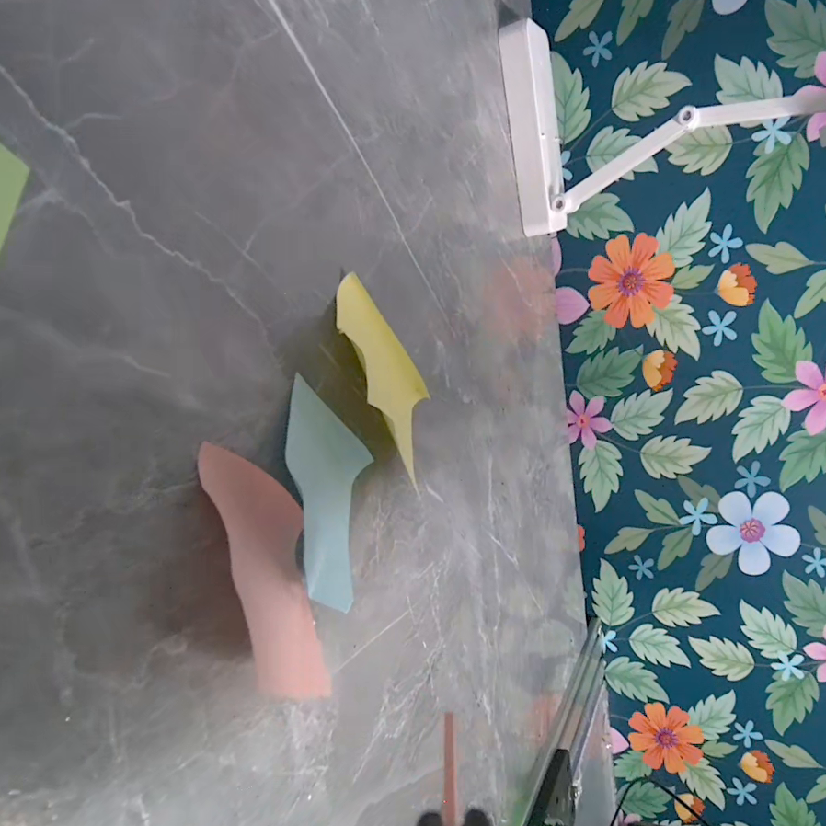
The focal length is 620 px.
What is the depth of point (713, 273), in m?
0.627
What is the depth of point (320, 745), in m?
0.240
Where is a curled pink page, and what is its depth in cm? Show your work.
Location: (264, 517)
Edges: (239, 456), (309, 698)
Apparent size = sqrt((309 - 239)^2 + (698 - 456)^2) = 252 px
Physical size: about 8.9 cm
Distance = focal length * physical size / apparent size = 620 * 8.9 / 252 = 21.9 cm
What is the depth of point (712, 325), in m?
0.640
